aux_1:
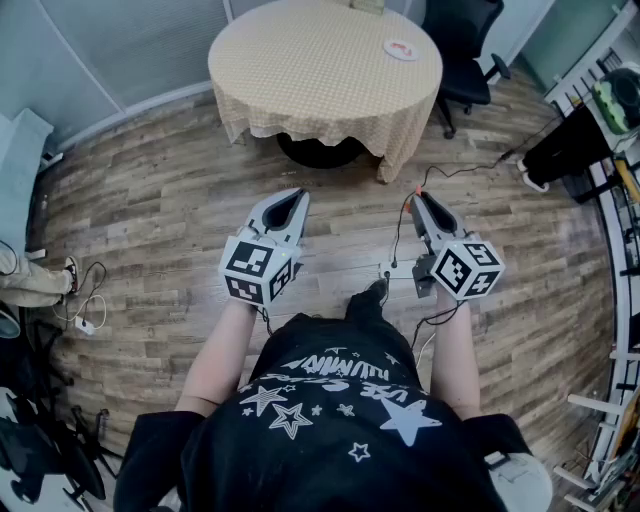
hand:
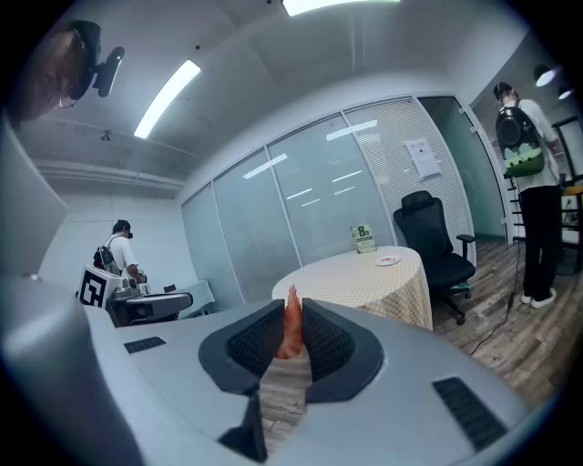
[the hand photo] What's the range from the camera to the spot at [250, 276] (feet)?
6.1

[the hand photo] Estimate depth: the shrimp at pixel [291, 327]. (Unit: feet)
0.3

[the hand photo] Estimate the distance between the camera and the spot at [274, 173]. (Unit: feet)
5.5

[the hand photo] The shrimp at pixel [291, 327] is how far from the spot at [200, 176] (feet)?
9.2

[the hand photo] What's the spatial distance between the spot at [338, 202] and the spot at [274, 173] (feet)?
2.9

